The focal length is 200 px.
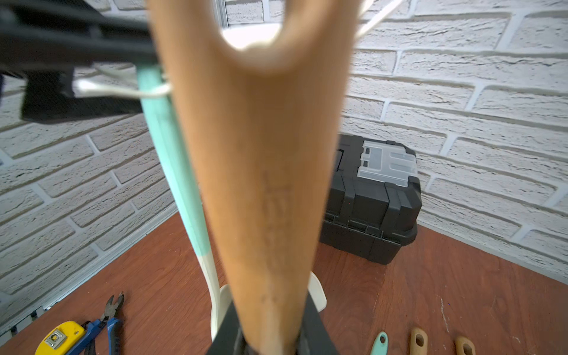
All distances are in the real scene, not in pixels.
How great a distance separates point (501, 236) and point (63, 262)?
958 mm

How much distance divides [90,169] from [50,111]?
47.4cm

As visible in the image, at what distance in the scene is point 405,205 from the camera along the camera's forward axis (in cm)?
31.9

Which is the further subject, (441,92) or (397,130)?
(397,130)

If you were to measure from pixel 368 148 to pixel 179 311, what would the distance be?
478 millimetres

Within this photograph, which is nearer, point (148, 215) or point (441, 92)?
point (441, 92)

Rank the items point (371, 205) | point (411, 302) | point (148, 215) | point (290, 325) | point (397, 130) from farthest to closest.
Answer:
point (148, 215) → point (397, 130) → point (411, 302) → point (371, 205) → point (290, 325)

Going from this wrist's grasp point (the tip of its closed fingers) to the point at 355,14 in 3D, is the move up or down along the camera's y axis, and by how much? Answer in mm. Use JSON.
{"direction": "up", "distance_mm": 81}

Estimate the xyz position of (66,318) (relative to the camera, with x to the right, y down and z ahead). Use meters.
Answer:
(-0.391, 0.255, 0.376)

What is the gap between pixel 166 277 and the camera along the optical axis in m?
0.424

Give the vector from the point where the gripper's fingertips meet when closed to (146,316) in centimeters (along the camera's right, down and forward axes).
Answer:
(-23.7, 19.6, 27.6)

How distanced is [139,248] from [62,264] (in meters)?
0.166

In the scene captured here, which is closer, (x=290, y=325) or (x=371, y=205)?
(x=290, y=325)

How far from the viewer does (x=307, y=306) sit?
0.073 metres

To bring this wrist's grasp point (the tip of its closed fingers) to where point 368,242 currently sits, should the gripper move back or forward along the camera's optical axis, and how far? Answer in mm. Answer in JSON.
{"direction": "forward", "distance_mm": 293}

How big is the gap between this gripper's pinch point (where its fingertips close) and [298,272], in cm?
4.5

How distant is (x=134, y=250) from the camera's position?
18.86 inches

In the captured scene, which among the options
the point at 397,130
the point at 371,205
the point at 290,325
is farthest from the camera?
the point at 397,130

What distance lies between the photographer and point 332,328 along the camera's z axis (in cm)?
34.1

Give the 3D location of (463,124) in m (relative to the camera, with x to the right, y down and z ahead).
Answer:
(0.341, -0.083, 0.357)

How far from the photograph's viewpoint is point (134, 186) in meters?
0.540

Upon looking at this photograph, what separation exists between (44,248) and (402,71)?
79.9 centimetres

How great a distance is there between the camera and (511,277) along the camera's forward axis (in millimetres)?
397

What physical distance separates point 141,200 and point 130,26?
24.15 inches

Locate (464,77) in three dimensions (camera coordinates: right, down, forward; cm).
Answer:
(31.3, -14.8, 32.6)

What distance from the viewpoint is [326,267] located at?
0.421m

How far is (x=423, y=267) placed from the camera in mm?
416
